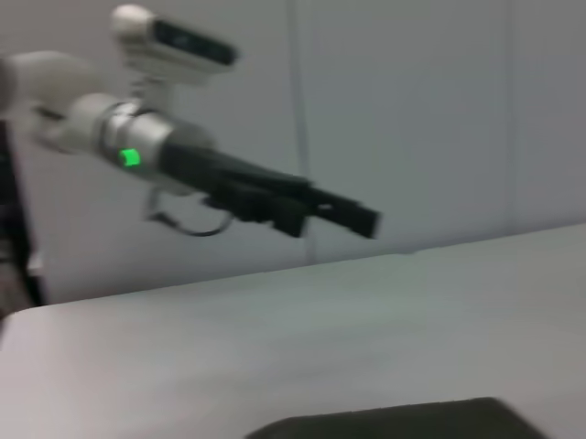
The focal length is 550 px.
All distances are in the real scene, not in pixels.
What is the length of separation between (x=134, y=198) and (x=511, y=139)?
2.135 ft

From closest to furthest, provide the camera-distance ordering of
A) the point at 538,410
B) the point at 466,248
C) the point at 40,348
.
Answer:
the point at 538,410, the point at 40,348, the point at 466,248

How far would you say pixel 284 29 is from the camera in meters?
0.822

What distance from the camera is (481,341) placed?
1.894 feet

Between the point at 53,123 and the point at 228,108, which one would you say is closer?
the point at 53,123

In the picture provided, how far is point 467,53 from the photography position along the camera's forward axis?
930mm

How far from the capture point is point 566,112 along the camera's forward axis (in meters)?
1.016

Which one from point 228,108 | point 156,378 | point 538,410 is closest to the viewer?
point 538,410

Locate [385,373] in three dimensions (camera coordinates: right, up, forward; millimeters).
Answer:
(81, -142, 519)

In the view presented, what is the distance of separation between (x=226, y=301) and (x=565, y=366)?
1.352 feet

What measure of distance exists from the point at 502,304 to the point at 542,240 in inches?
12.91

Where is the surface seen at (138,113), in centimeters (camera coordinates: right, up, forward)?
(-13.6, 9.2, 47.4)

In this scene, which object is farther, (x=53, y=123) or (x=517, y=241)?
(x=517, y=241)

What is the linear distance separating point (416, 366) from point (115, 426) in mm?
274

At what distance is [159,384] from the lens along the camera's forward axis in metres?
0.534

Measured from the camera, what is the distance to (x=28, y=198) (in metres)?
0.764

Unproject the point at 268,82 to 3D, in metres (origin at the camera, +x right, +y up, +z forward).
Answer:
(-0.044, 0.207, 0.827)

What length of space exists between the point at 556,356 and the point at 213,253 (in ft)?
1.639

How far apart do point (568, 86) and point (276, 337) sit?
0.739 meters

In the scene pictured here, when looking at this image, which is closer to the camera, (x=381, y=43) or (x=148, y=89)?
(x=148, y=89)

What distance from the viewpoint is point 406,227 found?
95.5 cm

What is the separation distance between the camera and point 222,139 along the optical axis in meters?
0.822

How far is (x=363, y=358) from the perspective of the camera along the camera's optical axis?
0.556 metres
